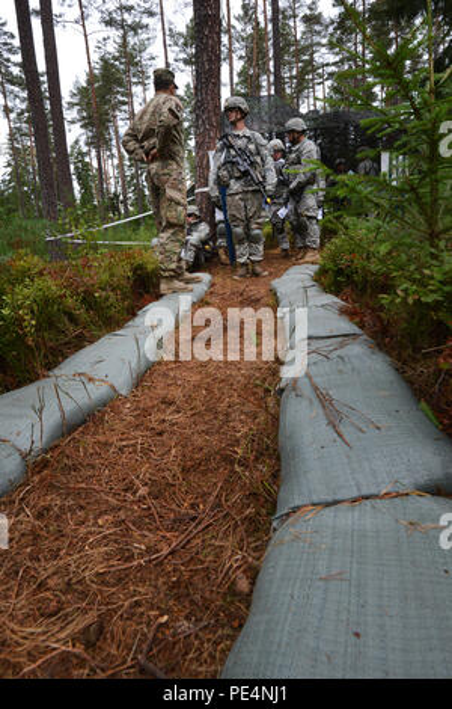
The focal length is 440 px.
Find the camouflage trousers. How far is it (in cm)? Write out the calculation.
Pixel: (169, 213)
Edge pixels: (166, 160), (172, 276)
Span in pixels = sqrt((172 - 166)**2 + (276 - 160)**2) = 116 px
Real span ~ 97.6 cm
Depth = focal length * real span / span in pixels = 440 * 97.6 / 116 = 370.2 cm
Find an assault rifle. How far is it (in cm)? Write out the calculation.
Pixel: (244, 163)
Edge pixels: (223, 135), (270, 202)
Span in pixels = sqrt((270 - 223)**2 + (202 - 135)**2) = 82 px
Real span ~ 78.7 cm
Depth = focal length * real span / span in pixels = 440 * 78.7 / 82 = 422.3 cm
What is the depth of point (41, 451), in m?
1.89
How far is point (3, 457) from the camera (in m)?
1.78
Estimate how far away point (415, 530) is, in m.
1.37
